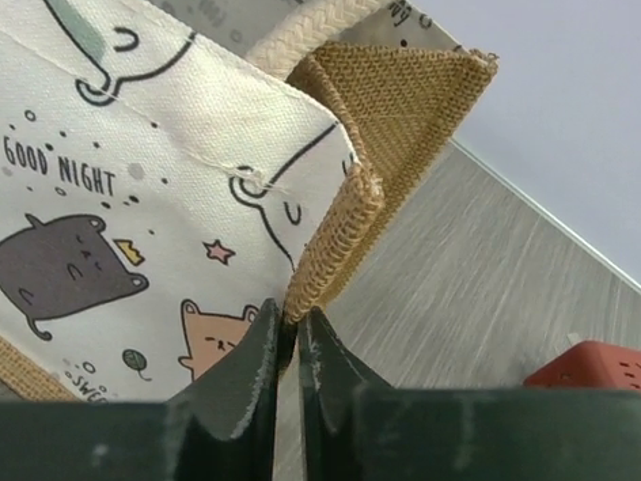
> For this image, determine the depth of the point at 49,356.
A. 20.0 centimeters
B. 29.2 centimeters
A
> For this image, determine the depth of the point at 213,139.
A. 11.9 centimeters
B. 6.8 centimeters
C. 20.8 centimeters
A
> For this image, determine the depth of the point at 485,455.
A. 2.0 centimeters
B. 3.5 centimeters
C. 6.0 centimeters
B
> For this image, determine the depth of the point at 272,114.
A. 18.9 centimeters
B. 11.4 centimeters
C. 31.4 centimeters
B
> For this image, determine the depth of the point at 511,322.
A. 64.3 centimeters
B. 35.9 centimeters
B
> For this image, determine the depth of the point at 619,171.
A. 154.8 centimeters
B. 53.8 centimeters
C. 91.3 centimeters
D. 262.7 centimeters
B
